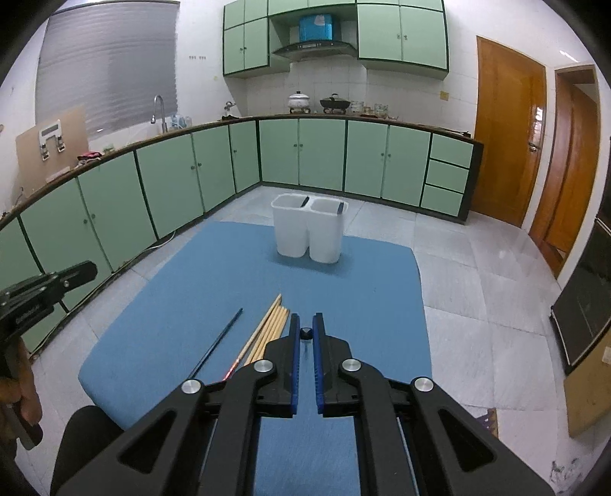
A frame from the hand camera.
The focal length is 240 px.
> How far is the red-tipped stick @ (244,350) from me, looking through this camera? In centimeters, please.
Looks like 33 cm.
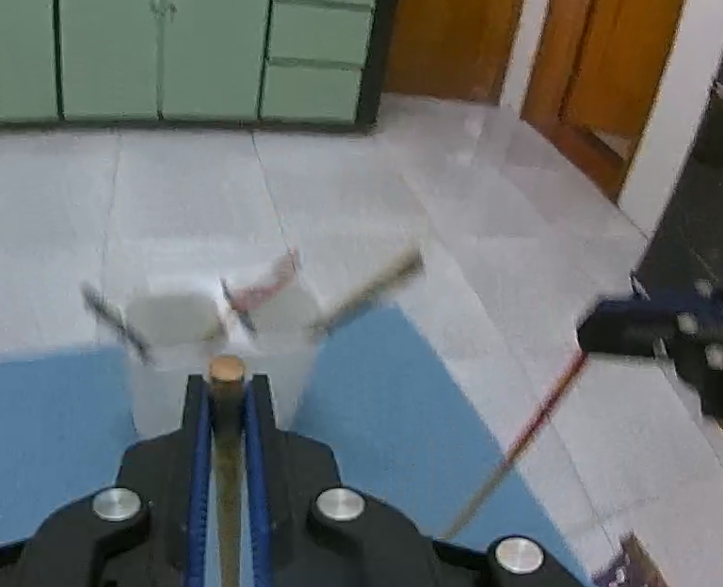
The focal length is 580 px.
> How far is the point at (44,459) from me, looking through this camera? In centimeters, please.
Looks like 40 cm.
